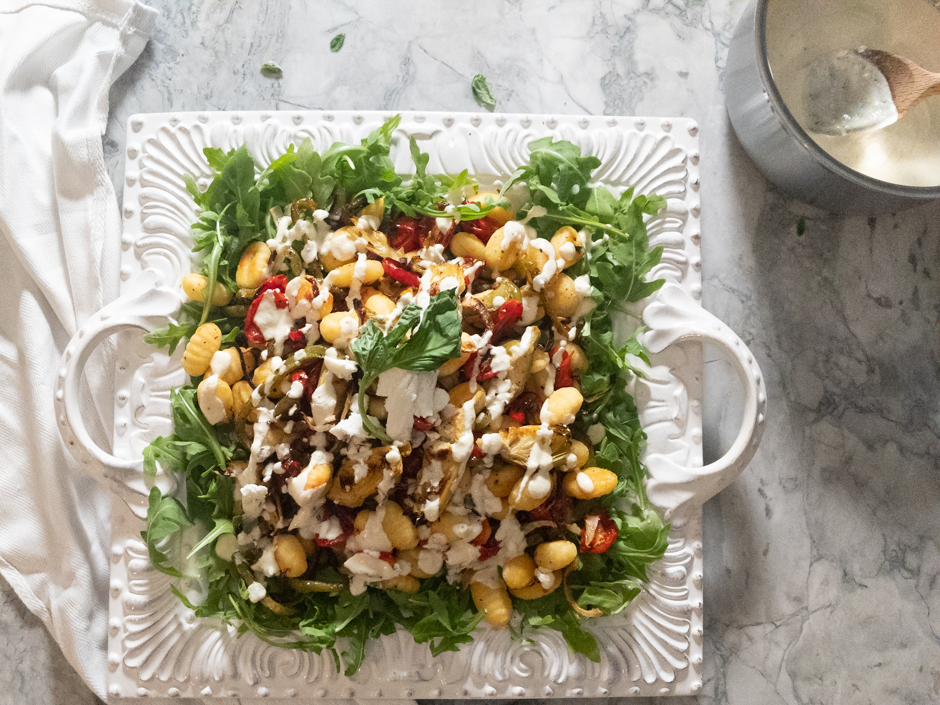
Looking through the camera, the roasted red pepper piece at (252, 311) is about 50.6 cm away.
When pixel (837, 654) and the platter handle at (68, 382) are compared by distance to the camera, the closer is the platter handle at (68, 382).
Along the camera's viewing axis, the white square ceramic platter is 53.5 cm out.
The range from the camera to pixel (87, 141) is 58.2 cm.
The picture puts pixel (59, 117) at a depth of 58.3 cm.
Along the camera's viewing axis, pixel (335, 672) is 53.5 cm out.
